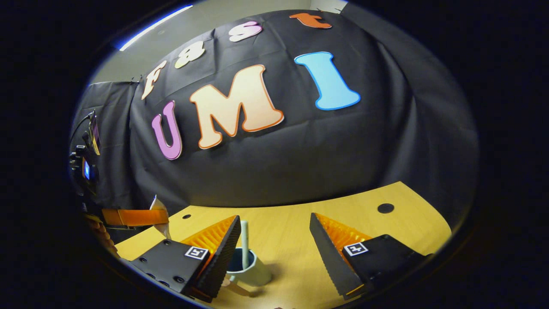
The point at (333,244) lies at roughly 7.9 cm from the camera.
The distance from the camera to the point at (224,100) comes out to 48.8 cm.
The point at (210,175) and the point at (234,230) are 51.8 cm apart.
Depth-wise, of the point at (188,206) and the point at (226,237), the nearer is the point at (226,237).
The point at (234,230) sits 11.7 cm from the camera.
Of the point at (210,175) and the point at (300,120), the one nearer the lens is the point at (300,120).
